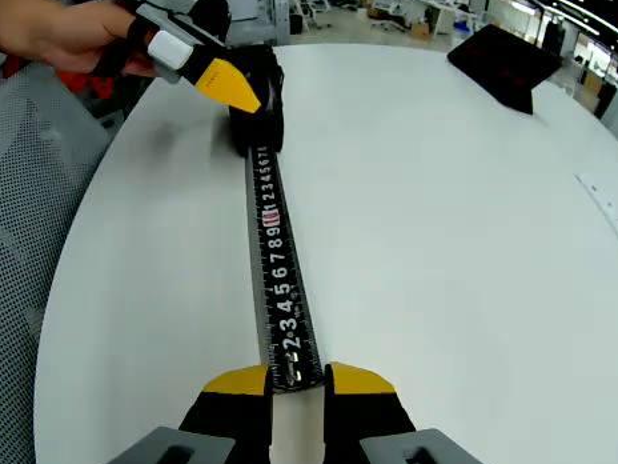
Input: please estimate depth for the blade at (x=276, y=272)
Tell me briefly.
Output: The camera is 15.8 centimeters from the blade at (x=276, y=272).
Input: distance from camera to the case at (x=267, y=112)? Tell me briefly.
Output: 21.5 centimeters, roughly.
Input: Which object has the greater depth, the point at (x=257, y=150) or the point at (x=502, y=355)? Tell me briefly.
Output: My answer is the point at (x=257, y=150).
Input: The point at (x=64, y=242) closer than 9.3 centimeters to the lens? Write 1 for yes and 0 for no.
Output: 0
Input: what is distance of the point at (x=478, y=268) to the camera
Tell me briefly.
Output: About 16.6 centimeters from the camera.
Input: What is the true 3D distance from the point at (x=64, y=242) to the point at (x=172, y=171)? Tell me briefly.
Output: Around 13.7 centimeters, point to point.
